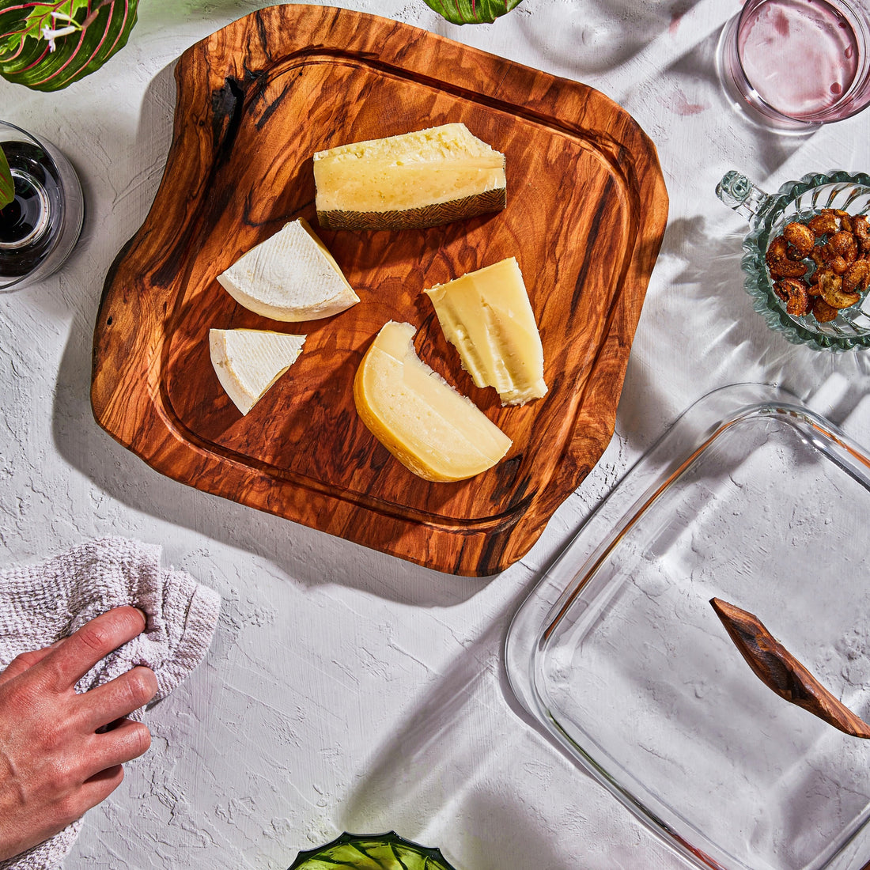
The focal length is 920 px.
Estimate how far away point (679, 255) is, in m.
0.546
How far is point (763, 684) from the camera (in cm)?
52.3
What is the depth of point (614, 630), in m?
0.535
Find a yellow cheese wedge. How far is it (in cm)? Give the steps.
Pixel: (410, 181)
Endpoints: (318, 190), (504, 171)
Apparent size = sqrt((504 - 318)**2 + (190 - 171)**2) = 187 px
Actual size ~ 10.0 cm
Distance from the camera = focal length * actual size / apparent size = 920 * 10.0 / 187 = 49.2 cm
